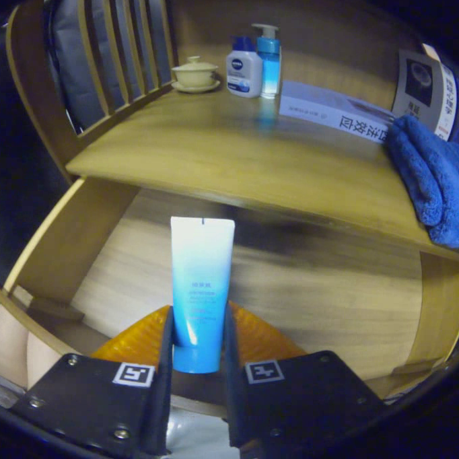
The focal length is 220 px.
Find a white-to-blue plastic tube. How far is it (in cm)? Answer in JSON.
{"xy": [202, 235], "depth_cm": 12.5}
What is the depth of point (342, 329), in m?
0.185
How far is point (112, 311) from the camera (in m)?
0.225
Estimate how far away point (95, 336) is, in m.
0.184
